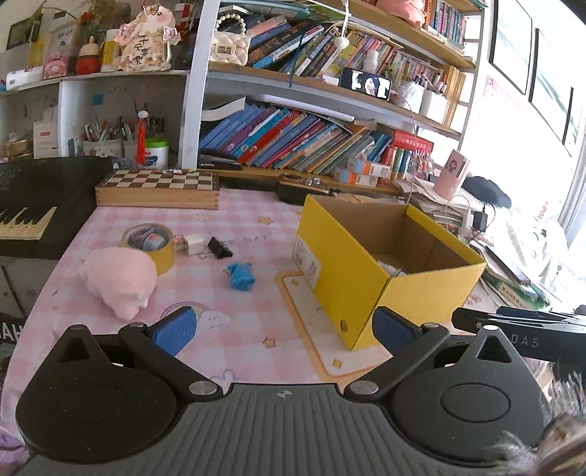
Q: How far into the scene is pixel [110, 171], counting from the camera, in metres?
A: About 0.580 m.
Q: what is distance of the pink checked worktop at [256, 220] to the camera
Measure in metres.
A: About 0.578 m.
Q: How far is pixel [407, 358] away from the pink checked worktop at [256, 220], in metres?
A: About 0.522 m.
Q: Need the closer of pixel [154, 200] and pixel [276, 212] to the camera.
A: Pixel [154, 200].
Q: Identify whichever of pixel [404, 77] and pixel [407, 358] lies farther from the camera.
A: Pixel [404, 77].
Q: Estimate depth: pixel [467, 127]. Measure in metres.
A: About 0.783 m.
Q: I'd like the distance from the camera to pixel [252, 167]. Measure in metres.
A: About 0.784 m.
